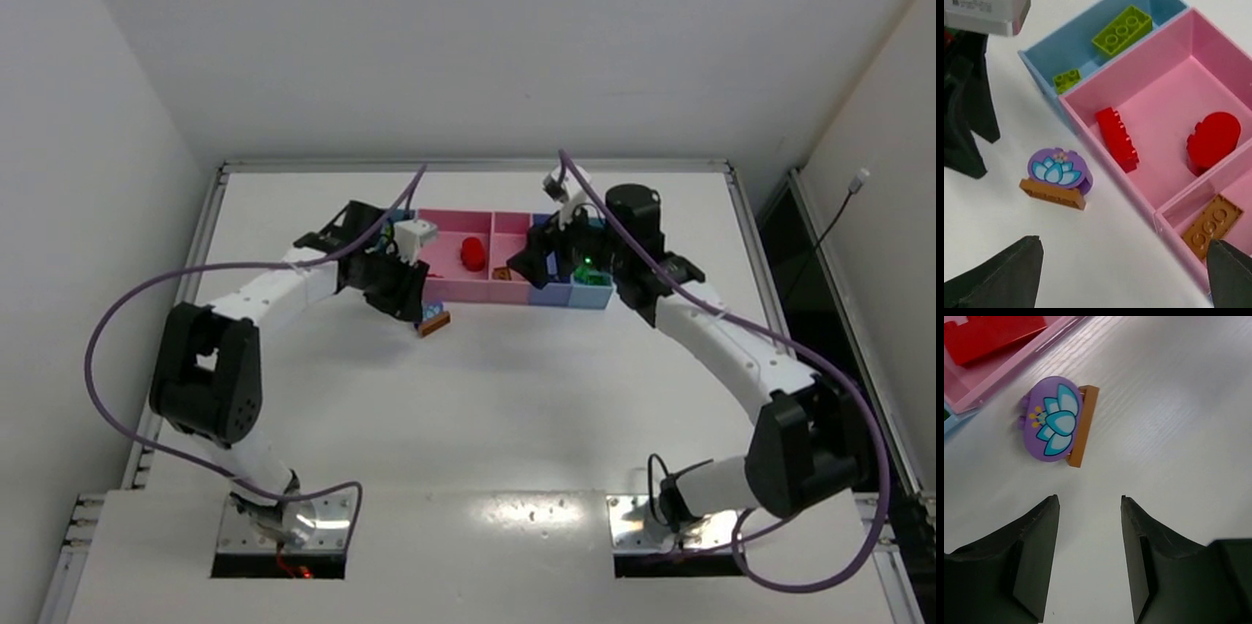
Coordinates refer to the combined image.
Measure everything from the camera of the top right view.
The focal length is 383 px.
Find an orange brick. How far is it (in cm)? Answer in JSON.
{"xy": [1211, 223], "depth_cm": 36.6}
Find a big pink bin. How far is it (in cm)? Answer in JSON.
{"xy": [1170, 93], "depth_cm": 43.0}
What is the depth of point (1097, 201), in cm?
39.9
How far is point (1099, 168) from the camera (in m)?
0.411
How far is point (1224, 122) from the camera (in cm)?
37.2
